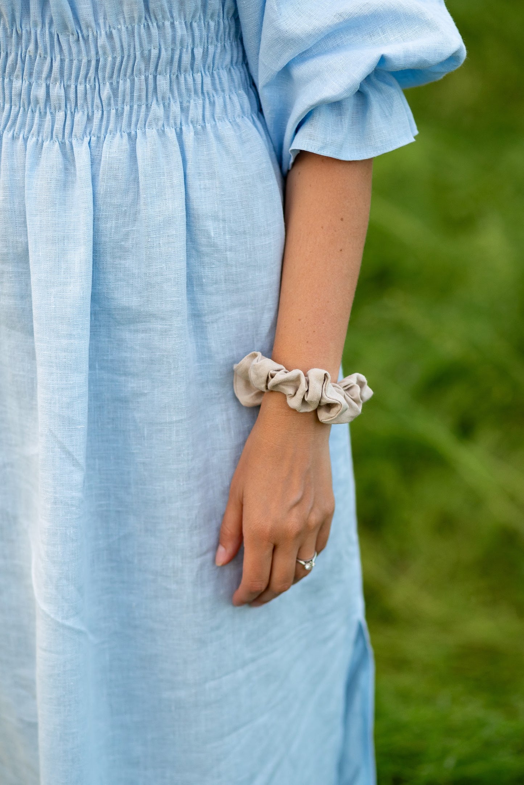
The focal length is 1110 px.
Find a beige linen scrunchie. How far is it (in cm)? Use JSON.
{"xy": [300, 388], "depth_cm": 83.8}
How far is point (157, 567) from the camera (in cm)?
91.4
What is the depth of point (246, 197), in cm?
86.2
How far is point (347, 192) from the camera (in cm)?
85.5
